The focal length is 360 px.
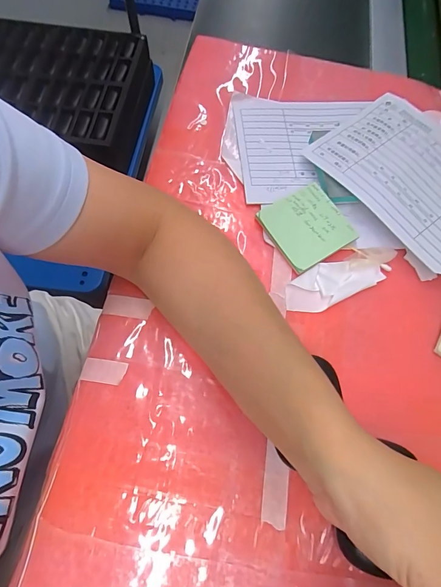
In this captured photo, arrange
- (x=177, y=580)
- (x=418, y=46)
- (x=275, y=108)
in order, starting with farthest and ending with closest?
(x=418, y=46)
(x=275, y=108)
(x=177, y=580)

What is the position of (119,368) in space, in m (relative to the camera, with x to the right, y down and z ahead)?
(-0.087, 0.064, 0.306)

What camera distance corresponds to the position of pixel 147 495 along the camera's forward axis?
27.4cm

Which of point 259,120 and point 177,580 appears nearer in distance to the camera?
point 177,580

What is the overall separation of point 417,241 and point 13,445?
1.243 feet

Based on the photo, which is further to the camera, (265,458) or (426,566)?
(265,458)

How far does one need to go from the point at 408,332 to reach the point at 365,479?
200mm

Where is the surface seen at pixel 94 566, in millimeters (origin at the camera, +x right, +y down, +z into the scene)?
(-90, 196, 256)

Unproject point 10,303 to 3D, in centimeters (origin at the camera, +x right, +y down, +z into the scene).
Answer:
(-14.5, 0.7, 24.8)

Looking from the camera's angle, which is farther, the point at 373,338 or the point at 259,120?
the point at 259,120

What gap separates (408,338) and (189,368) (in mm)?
205

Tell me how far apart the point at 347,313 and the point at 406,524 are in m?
0.199

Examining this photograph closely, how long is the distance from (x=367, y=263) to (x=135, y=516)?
0.995 feet

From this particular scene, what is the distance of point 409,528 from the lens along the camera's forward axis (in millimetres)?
162

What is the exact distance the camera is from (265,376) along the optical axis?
0.223 meters

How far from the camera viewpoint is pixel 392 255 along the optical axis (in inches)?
14.35

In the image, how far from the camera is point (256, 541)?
26.8cm

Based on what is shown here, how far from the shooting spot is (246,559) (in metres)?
0.263

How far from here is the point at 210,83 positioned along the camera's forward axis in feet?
1.478

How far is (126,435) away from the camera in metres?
0.287

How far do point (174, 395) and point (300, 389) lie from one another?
13.1 cm

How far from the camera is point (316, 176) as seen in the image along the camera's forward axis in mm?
397

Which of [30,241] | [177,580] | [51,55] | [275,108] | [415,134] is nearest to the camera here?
[30,241]
